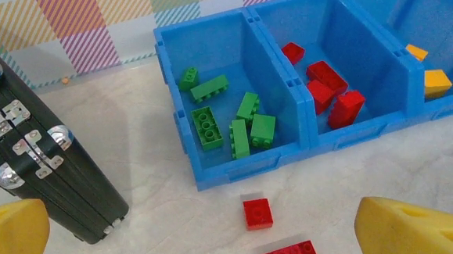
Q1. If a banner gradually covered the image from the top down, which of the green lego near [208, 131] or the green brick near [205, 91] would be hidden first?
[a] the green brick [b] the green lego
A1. a

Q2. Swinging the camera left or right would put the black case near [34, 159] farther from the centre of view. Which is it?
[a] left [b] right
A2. b

